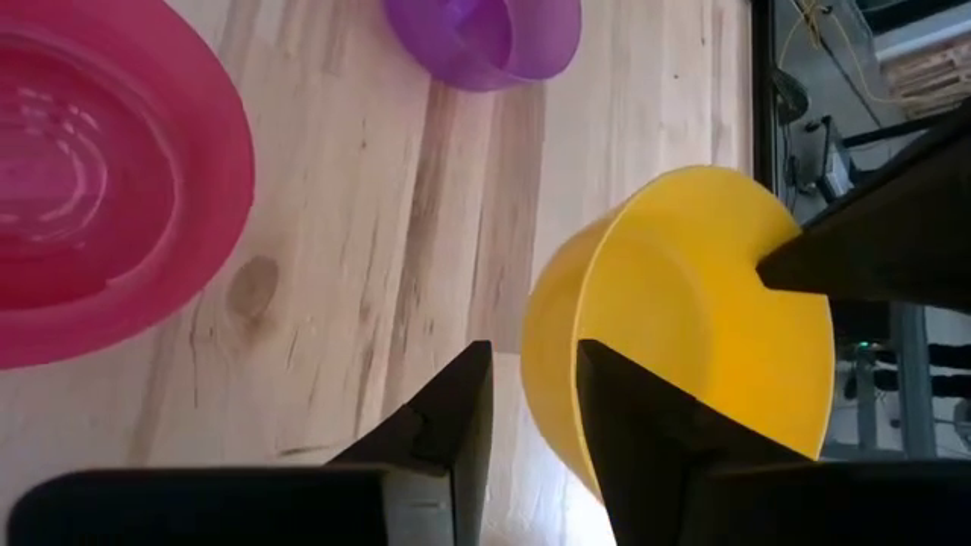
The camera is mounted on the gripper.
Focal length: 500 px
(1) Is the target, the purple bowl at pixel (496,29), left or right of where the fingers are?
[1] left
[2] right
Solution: 1
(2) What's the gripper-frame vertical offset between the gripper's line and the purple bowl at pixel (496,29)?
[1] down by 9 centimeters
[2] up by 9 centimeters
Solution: 2
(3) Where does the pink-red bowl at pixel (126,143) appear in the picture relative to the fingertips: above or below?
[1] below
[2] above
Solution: 2
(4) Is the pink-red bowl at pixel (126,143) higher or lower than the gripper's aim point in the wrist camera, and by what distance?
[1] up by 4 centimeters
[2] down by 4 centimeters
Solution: 1
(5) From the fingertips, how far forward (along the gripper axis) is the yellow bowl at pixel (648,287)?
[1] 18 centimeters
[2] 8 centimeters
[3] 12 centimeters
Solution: 2
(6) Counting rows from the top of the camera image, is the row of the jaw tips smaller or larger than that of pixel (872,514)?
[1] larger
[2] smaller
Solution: 2
